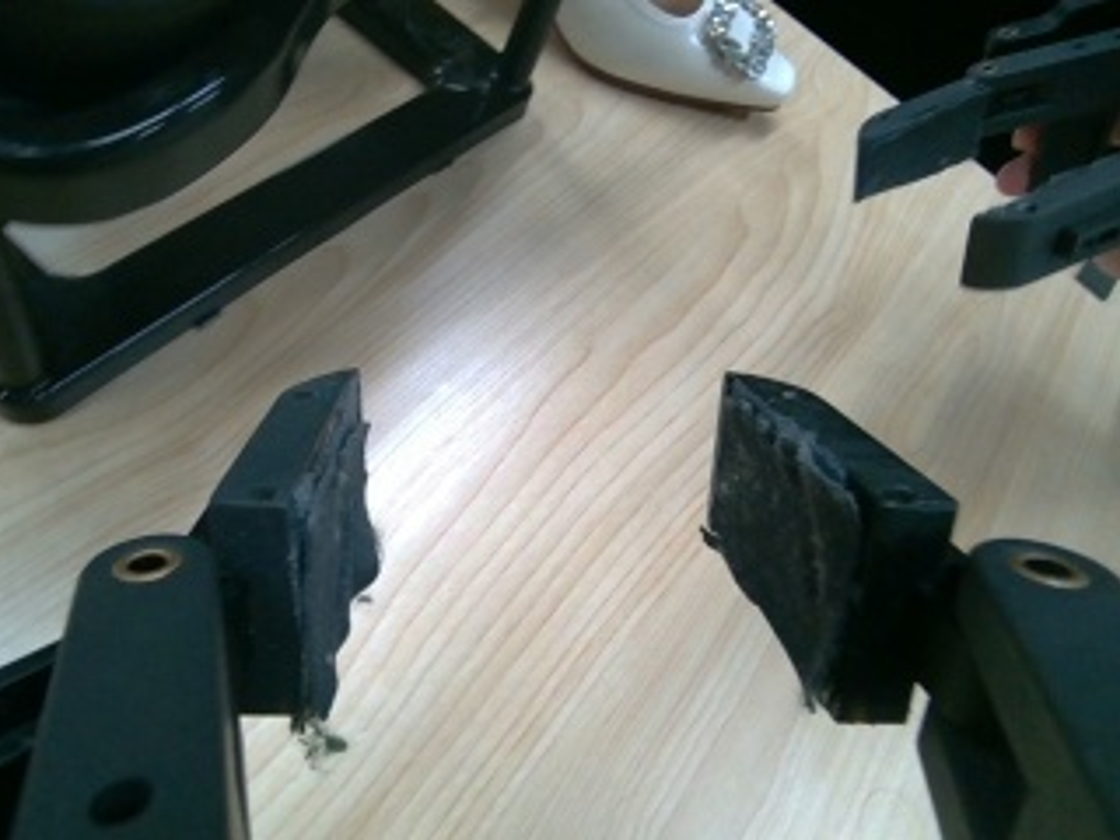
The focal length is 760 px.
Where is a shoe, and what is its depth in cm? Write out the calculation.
Location: (691, 50)
Endpoints: (575, 54), (782, 54)
Span in the image = 782 - 575 = 207 px
Actual span: about 10.8 cm
Distance from the camera = focal length * actual span / span in the image = 760 * 10.8 / 207 = 39.7 cm
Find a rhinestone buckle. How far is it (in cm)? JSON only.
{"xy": [740, 54], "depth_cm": 37.6}
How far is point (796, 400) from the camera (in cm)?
9.2
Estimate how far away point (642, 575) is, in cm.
26.3
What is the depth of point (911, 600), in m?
0.073
